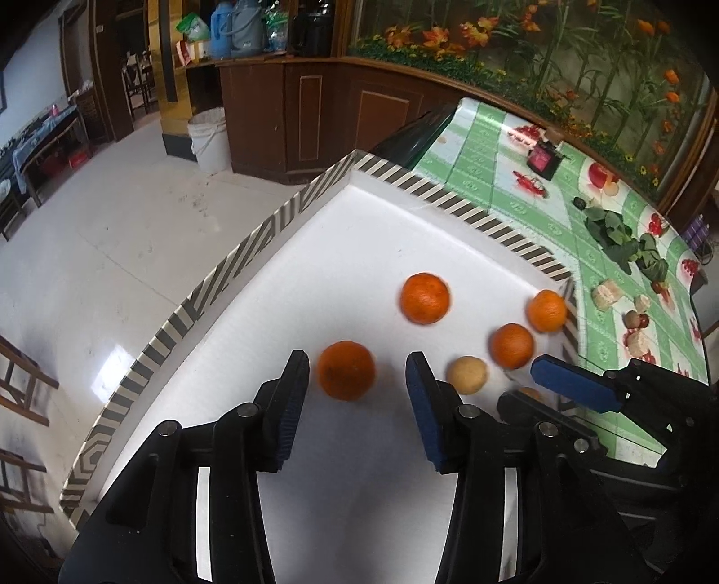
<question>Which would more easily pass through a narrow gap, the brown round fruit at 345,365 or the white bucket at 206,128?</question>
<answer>the brown round fruit</answer>
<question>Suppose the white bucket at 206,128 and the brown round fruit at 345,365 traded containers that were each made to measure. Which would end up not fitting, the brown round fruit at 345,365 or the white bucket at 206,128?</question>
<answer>the white bucket</answer>
